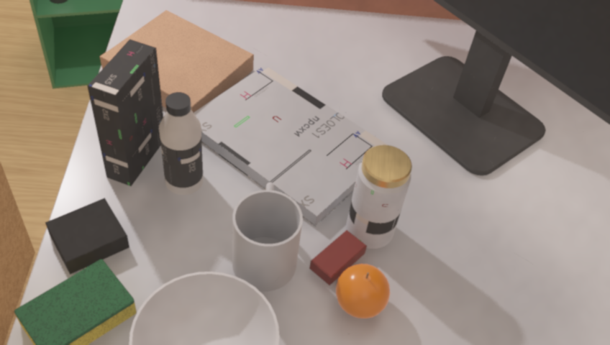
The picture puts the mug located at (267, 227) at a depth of 86.8 centimetres.
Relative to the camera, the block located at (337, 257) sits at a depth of 85.3 centimetres.
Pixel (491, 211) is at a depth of 94.9 centimetres.
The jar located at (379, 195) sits 80.1 centimetres from the camera.
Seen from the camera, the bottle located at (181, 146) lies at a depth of 84.9 centimetres.
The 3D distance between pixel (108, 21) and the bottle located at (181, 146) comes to 182.3 centimetres.
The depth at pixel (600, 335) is 83.6 centimetres.
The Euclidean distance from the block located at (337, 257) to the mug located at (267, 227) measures 9.7 centimetres.
